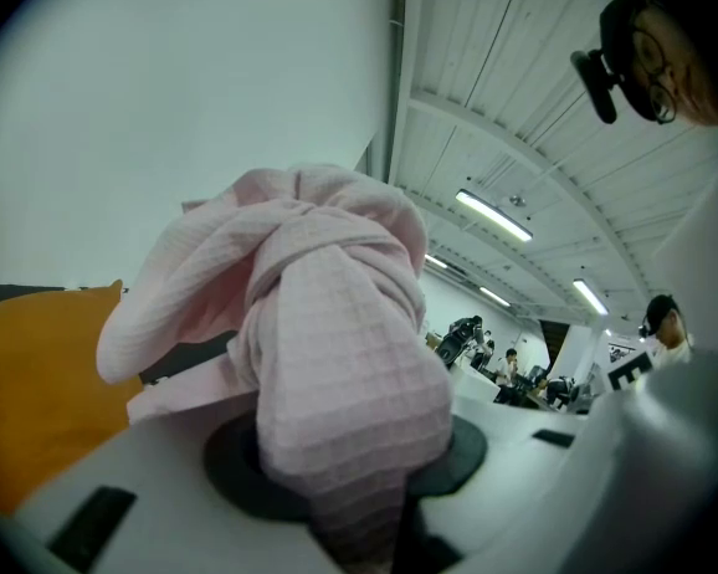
**So is point x=292, y=153 further from the camera than 0.39 m, would you say?
Options: Yes | No**
Yes

**Tell me how far into the scene point x=470, y=377 sits, measured from the camera.
Options: 1.13 m | 2.13 m | 4.01 m | 7.55 m**
2.13 m

**Camera-to-point x=447, y=262 range?
Options: 1.99 m | 3.96 m**
3.96 m

**How far away does point x=419, y=205 sit from the point where this was shot?
Options: 5.49 m | 2.58 m**
2.58 m

**Give me the depth of point x=503, y=388.
Options: 2.54 m | 1.29 m**
2.54 m

